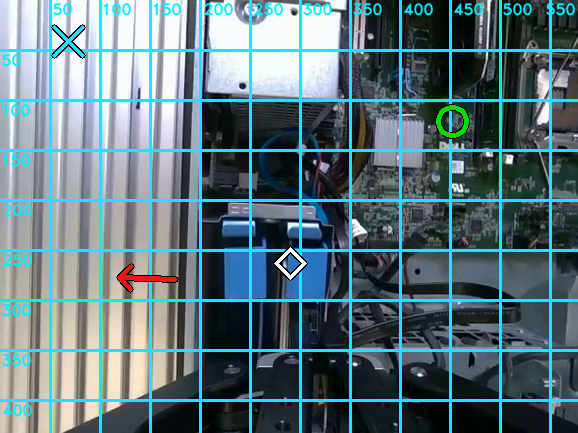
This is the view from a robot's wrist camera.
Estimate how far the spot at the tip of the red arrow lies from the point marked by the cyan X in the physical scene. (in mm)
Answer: around 211 mm
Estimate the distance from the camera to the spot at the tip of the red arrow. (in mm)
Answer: around 330 mm
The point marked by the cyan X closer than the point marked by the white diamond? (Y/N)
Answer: N
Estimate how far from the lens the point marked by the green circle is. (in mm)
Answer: around 335 mm
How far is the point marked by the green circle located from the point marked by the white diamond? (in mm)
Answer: around 236 mm
